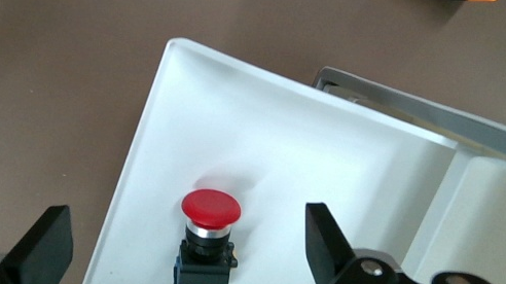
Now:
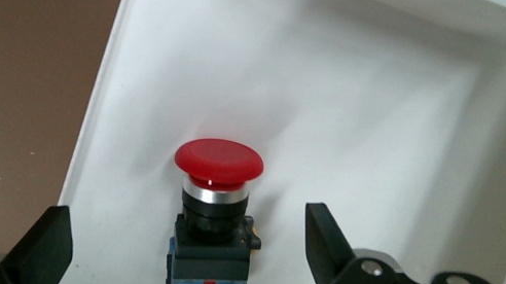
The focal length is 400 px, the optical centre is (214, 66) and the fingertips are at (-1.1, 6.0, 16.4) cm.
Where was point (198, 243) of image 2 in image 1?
[196, 263]
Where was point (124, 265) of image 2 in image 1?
[144, 273]
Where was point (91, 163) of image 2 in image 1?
[123, 203]
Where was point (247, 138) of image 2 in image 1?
[230, 191]
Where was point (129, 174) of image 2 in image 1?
[148, 211]
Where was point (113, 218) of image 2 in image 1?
[137, 241]
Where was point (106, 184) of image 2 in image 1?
[133, 218]
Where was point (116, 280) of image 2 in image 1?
[138, 283]
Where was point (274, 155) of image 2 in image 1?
[248, 203]
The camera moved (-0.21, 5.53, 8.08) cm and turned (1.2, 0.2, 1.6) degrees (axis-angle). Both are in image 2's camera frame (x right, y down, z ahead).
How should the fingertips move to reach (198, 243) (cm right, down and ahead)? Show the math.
Match in image 1: (196, 263)
Lens distortion: small, but the shift is too small to rely on once the turn is undone
Estimated depth ≈ 16.6 cm
Right of the camera = (x − centre x) × depth / focal length = (198 − 214) × 16.6 / 400 = -0.7 cm
Down from the camera = (y − centre y) × depth / focal length = (243 − 66) × 16.6 / 400 = 7.3 cm
From the fingertips = (right, down, depth) − fingertips = (-0.7, 7.3, 16.6) − (-1.1, 6.0, 16.4) = (0.4, 1.3, 0.2) cm
If I closed now, would that point be between the fingertips? maybe
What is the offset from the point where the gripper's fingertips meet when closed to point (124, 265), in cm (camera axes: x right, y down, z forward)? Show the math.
Match in image 1: (144, 273)
Lens distortion: small
With the camera's turn undone = (144, 273) rotated by (-1.2, -0.2, -1.6) degrees = (148, 286)
Parallax in x = 148 − 124 = 24 px
Pixels from centre = 148 − 214 = -66 px
Depth = (focal length × move right − pixels from centre × move ahead) / parallax = (400 × (-0.21) − (-66) × 8.08) / 24 = (-84 − (-533.28)) / 24 = 449.28 / 24 = 18.7 cm
Right of the camera = (x − centre x) × depth / focal length = (124 − 214) × 18.7 / 400 = -4.2 cm
Down from the camera = (y − centre y) × depth / focal length = (265 − 66) × 18.7 / 400 = 9.3 cm
From the fingertips = (right, down, depth) − fingertips = (-4.2, 9.3, 18.7) − (-1.1, 6.0, 16.4) = (-3.1, 3.3, 2.3) cm
If I closed now, would that point be between the fingertips? no
